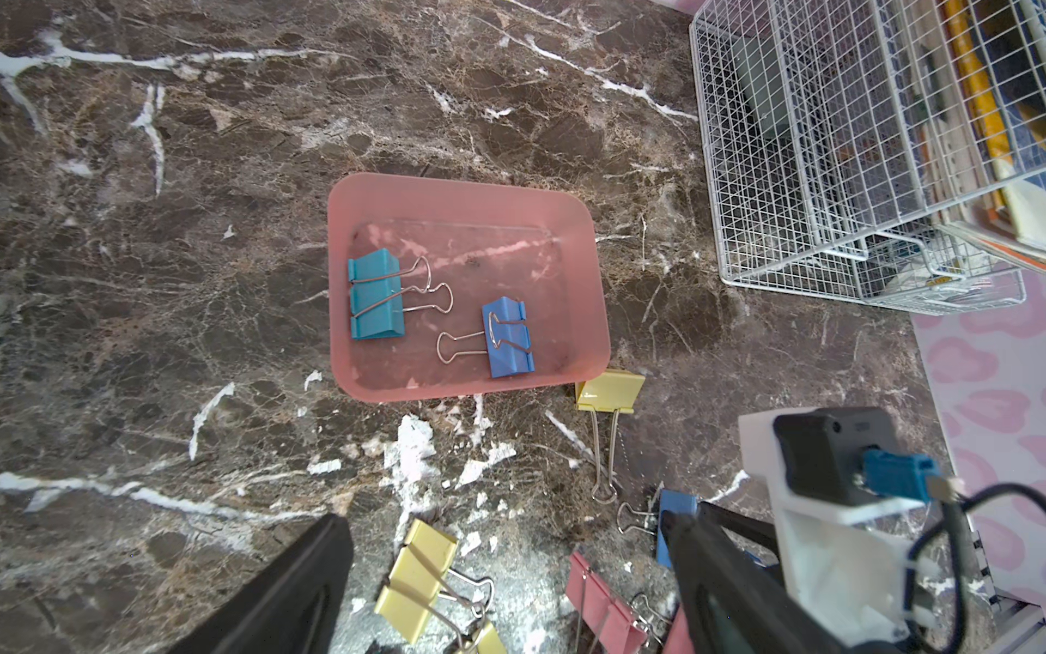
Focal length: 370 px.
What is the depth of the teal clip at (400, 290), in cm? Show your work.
Actual size ≈ 4.9 cm
Endpoints: (398, 260), (403, 335)
Size in pixels = √((403 - 398)² + (335 - 260)²) = 75 px
Distance = focal length · actual size / size in pixels = 370 · 4.9 / 75 = 24.2 cm
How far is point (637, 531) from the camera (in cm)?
28.7
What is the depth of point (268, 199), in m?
0.243
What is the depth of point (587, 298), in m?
0.291
